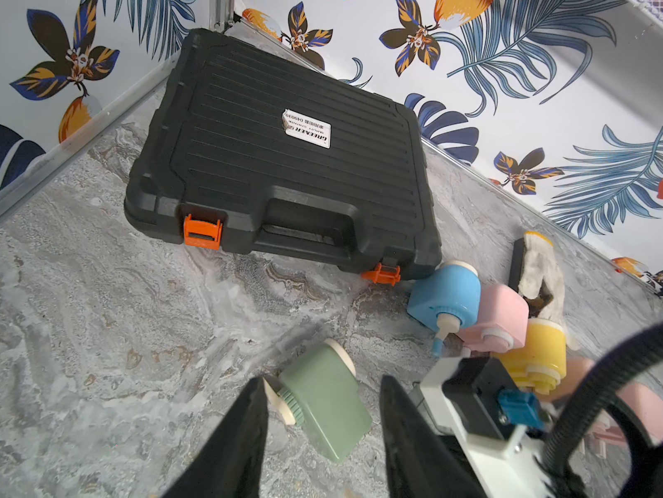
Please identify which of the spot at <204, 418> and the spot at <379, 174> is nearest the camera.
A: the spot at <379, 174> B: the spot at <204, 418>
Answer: B
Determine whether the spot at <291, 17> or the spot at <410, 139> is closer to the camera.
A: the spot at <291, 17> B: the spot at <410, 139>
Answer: B
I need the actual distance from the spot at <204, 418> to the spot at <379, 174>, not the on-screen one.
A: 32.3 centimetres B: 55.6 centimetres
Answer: A
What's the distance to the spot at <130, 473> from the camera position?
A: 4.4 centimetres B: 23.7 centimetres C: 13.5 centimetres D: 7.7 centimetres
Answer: B
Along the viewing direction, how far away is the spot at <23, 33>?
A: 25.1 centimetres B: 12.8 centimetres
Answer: A
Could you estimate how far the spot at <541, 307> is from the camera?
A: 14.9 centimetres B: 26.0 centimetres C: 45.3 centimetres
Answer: C
